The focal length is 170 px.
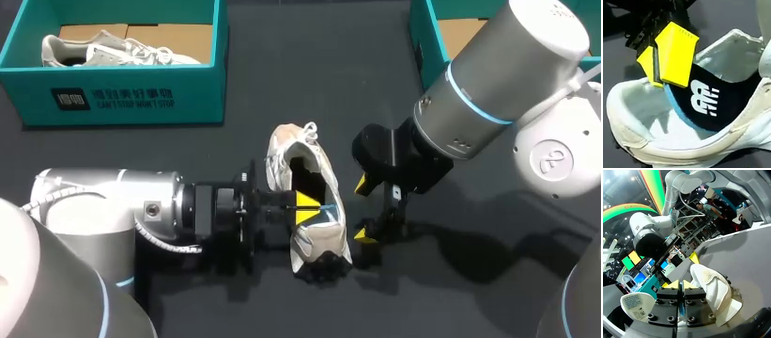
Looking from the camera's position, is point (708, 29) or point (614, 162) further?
point (708, 29)

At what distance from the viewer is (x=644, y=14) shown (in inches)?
6.46

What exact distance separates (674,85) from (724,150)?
0.211ft

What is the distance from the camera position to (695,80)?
0.413ft

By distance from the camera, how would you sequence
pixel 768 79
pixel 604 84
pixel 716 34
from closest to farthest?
pixel 768 79 < pixel 604 84 < pixel 716 34

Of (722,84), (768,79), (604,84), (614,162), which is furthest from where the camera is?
(604,84)

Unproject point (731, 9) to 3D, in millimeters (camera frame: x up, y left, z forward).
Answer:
(185, -106, 373)

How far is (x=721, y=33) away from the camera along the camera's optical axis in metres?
0.316

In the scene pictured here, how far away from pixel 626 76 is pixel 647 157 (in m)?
0.180

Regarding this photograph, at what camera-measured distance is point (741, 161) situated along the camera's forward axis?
179mm

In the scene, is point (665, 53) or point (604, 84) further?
point (604, 84)

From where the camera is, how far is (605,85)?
26.6 cm

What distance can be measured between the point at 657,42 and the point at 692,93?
4.4 cm

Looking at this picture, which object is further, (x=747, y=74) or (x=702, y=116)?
(x=747, y=74)

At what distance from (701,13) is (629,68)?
8.02 inches

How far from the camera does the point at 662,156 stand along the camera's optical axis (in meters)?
0.116

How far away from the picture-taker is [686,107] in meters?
0.108

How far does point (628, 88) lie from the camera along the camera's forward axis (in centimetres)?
11.7

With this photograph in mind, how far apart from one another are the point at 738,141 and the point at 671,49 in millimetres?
83

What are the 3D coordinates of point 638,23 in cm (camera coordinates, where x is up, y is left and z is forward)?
(6.8, 5.2, 17.4)

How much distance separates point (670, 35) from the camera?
0.356 ft

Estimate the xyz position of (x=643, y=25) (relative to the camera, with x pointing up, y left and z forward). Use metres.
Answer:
(0.063, 0.045, 0.165)

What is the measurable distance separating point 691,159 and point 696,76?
6.5 cm
